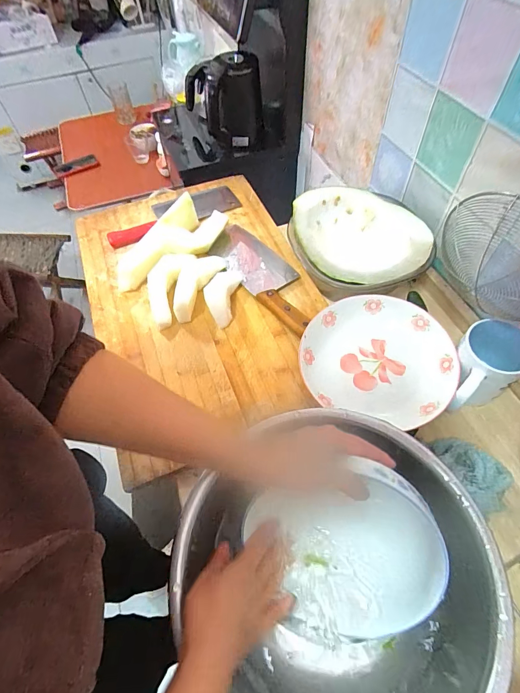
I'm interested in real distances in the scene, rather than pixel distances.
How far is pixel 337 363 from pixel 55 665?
41.5 centimetres

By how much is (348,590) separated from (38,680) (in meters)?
0.307

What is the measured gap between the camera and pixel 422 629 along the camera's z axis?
1.131 ft

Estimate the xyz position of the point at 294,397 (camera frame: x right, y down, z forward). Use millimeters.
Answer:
(46, 69, 480)

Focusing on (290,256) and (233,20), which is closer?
(290,256)

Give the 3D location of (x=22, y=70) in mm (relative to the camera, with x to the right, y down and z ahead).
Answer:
(-1107, -1288, 1660)

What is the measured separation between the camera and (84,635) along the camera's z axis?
0.540ft

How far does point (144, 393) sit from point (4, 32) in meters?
2.226

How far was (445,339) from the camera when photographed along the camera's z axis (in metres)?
0.481

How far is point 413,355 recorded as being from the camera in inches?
19.14

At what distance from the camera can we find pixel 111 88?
5.154 ft

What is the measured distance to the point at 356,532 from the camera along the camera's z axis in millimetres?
371

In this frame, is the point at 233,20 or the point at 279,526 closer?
the point at 279,526

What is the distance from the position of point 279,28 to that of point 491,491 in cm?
97.1

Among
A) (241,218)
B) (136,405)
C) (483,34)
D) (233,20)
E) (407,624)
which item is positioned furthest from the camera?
(233,20)

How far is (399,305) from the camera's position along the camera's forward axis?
0.508 meters

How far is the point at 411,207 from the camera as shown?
0.595 metres

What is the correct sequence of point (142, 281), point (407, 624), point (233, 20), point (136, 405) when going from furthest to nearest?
point (233, 20)
point (142, 281)
point (407, 624)
point (136, 405)

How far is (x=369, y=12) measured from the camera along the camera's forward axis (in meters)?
0.564

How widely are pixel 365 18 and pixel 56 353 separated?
0.701m

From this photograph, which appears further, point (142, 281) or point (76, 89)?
point (76, 89)

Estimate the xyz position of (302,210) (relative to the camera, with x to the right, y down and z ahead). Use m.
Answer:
(0.065, -0.208, 0.544)

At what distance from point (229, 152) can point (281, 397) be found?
720 millimetres
